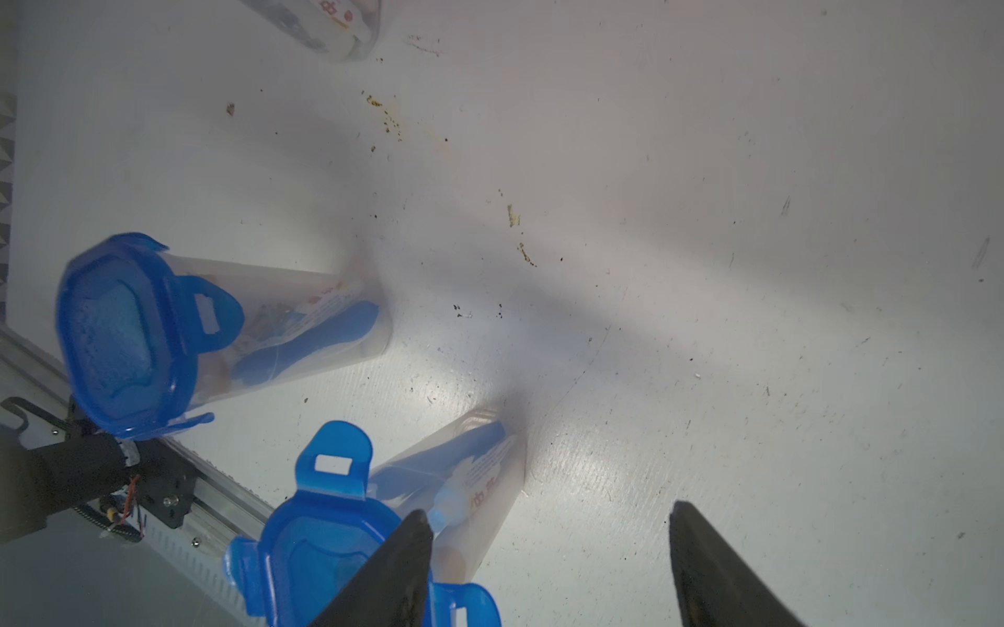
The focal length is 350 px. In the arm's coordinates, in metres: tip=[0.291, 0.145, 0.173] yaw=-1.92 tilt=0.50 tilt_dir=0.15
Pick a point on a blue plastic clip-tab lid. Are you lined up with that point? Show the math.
Blue plastic clip-tab lid: pixel (134, 338)
Spot straight below the gripper: (589, 400)
Error right in the picture ≈ -0.191 m
Error up in the picture ≈ 0.043 m
Picture right, in the arm's axes = (cos(yaw), sin(yaw)) = (cos(-1.92), sin(-1.92)) = (-0.342, -0.940)
Picture up, in the arm's axes = (-sin(yaw), cos(yaw)) = (0.940, -0.342)
Move = error right · picture right + error up · picture up = -0.191 · (-0.342, -0.940) + 0.043 · (0.940, -0.342) = (0.106, 0.165) m
Target = tip + move = (0.291, 0.145) + (0.106, 0.165) = (0.397, 0.310) m
Length of the move = √(0.106² + 0.165²) = 0.196 m
Lined up (within 0.02 m)? 0.196 ≥ 0.02, so no
